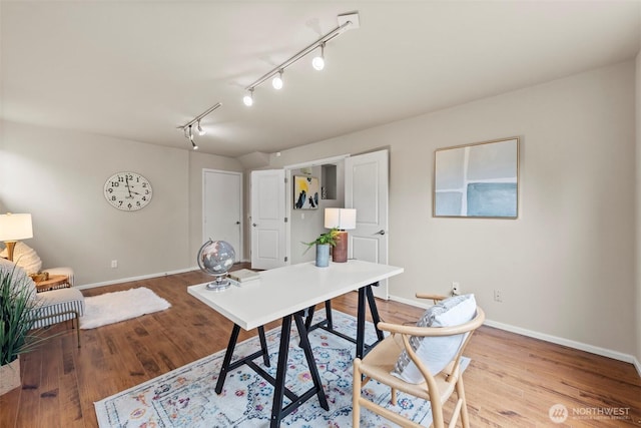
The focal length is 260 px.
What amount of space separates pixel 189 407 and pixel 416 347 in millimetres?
1458

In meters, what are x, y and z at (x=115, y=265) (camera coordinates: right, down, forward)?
(-3.30, 0.82, 4.27)

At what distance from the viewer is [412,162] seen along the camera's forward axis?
3.29 m

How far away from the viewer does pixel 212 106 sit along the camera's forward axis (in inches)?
116

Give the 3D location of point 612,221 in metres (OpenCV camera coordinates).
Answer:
(2.35, 0.06, 2.13)

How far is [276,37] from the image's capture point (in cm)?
175

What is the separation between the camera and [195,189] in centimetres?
524

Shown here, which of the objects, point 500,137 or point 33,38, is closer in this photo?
point 33,38

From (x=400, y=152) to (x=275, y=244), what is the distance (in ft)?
9.63

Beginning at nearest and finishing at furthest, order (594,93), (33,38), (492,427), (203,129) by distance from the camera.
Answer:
(492,427) → (33,38) → (594,93) → (203,129)

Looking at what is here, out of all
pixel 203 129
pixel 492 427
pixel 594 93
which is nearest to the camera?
pixel 492 427

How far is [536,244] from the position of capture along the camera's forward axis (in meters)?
2.46

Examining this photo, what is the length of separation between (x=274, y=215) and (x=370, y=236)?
7.28ft

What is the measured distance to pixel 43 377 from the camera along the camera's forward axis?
1932mm

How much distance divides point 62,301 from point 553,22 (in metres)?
4.16

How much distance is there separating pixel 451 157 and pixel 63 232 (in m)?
5.27

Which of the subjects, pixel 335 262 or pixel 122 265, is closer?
pixel 335 262

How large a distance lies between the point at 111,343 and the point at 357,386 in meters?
2.41

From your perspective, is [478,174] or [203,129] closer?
[478,174]

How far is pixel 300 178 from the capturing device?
5254 millimetres

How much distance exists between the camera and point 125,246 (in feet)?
14.3

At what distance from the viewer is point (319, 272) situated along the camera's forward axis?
2.06m

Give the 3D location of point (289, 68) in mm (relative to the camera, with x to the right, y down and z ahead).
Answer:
(-248, -1179, 2150)
